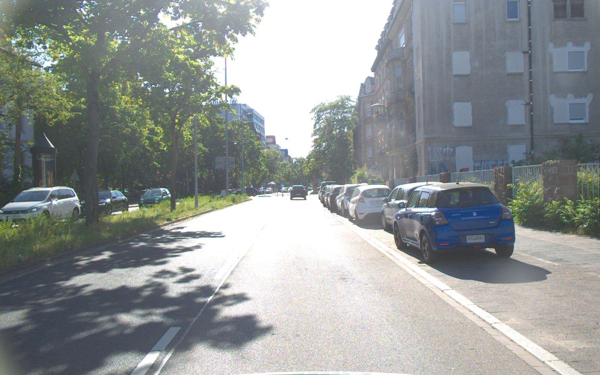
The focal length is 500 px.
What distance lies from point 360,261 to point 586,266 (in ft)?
13.0

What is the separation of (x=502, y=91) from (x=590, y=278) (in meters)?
32.8

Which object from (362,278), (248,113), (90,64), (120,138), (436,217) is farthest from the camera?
(248,113)

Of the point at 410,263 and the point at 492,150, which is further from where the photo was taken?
the point at 492,150

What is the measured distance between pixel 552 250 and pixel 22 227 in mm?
11806

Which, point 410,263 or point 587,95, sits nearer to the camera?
point 410,263

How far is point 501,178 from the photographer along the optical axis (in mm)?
17735

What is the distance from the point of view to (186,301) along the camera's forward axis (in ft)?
21.8

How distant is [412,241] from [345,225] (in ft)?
25.6

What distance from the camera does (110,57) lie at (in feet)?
47.3

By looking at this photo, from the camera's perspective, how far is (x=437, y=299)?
673 centimetres

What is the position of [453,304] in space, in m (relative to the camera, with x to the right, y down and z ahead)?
(1.92, 1.48, 6.51)

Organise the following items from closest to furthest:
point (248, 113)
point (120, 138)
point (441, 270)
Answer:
point (441, 270)
point (120, 138)
point (248, 113)

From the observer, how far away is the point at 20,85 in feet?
104

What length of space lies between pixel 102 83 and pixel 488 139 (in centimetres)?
2913

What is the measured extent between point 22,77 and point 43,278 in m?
23.7

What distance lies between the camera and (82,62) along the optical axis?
1434cm

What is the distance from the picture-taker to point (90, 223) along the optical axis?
579 inches

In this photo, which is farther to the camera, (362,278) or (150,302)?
(362,278)

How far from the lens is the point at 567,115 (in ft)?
123

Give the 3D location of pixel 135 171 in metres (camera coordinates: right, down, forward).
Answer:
(-21.01, -1.56, 62.46)

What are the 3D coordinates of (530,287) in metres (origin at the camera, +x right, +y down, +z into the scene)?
(3.25, 1.41, 7.26)

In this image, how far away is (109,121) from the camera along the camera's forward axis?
167ft
